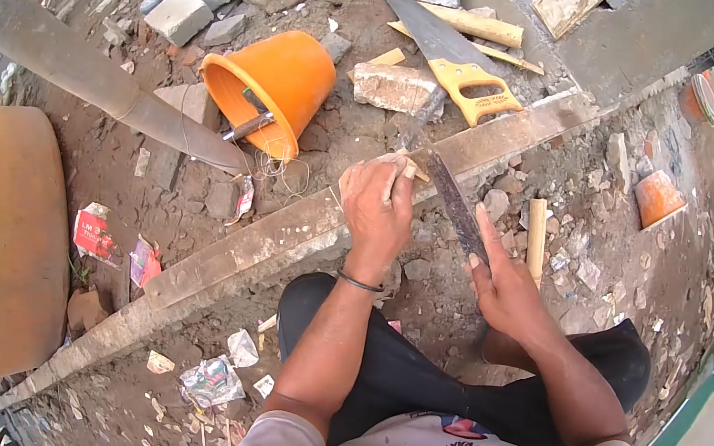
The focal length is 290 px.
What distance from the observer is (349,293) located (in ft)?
1.120

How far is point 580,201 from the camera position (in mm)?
747

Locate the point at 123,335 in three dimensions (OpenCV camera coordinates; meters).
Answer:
(-0.477, 0.222, 0.422)

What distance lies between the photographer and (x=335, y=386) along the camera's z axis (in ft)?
1.090

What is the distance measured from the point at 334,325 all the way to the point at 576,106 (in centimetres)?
55.5

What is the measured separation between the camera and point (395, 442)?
288 millimetres

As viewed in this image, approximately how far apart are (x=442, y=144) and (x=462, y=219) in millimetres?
117

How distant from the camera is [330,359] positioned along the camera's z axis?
0.330 meters

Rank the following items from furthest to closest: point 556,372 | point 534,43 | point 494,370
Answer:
1. point 494,370
2. point 534,43
3. point 556,372

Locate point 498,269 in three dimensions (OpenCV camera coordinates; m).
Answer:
(0.161, 0.052, 0.304)

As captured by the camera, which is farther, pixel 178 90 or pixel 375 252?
pixel 178 90

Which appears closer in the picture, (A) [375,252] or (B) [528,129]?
(A) [375,252]

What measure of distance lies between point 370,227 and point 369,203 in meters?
0.028

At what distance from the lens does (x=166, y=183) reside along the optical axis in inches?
23.47

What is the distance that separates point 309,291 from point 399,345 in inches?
6.27

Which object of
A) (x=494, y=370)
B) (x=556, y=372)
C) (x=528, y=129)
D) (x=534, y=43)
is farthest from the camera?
(x=494, y=370)

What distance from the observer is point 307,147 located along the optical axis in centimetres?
60.3

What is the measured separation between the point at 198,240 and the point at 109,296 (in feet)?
1.156

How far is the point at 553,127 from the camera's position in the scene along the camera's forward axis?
39.6 centimetres

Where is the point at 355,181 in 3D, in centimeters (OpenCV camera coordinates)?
(-0.2, -5.1, 35.3)

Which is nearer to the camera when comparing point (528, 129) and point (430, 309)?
point (528, 129)

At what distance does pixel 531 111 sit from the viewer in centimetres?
40.0

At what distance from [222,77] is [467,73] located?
1.549 feet
